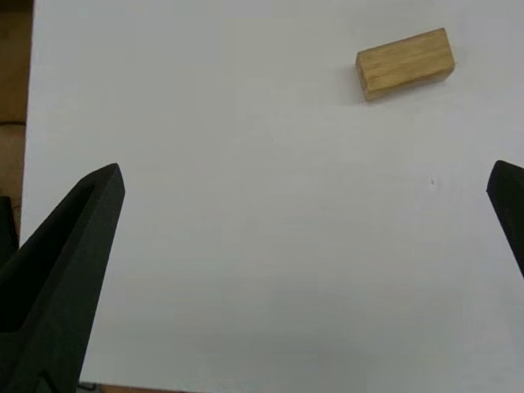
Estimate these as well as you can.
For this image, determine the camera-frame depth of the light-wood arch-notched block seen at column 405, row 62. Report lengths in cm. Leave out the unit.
32.6

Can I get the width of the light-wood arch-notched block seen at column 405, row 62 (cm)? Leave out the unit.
3.2

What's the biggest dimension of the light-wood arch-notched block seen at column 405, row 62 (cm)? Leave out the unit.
6.4

